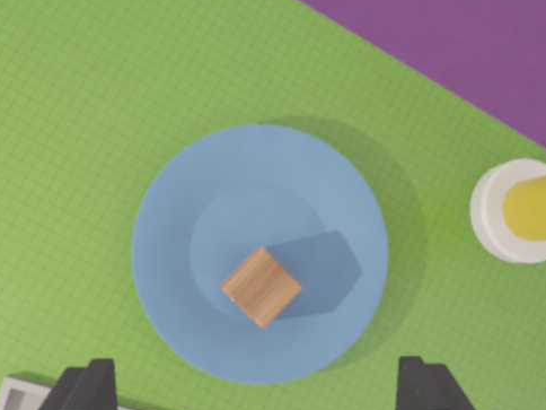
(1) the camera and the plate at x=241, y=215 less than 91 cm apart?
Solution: yes
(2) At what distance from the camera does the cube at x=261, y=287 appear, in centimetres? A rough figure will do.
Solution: The cube at x=261, y=287 sits about 39 cm away.
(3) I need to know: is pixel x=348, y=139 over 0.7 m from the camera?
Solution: no
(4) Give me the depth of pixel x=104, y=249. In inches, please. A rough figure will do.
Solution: Around 17 in.
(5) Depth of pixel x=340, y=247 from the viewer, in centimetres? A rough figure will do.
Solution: Roughly 45 cm from the viewpoint.
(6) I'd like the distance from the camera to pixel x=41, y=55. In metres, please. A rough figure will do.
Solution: The camera is 0.43 m from pixel x=41, y=55.
